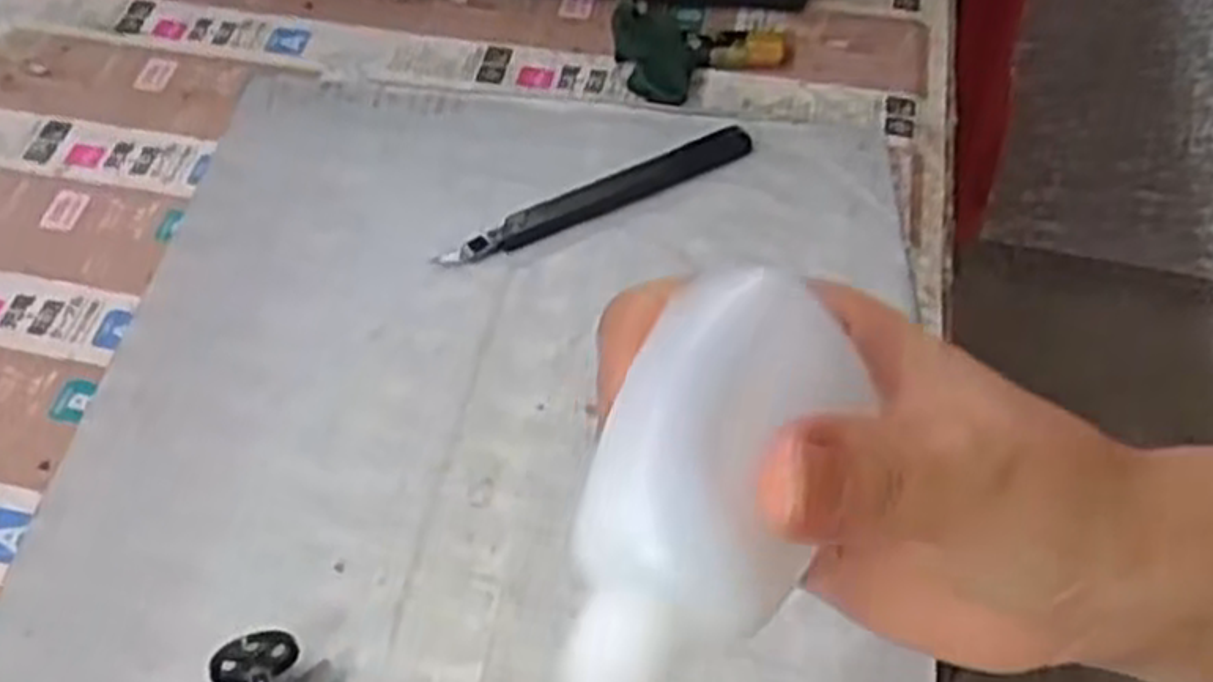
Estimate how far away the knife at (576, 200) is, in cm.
50.3
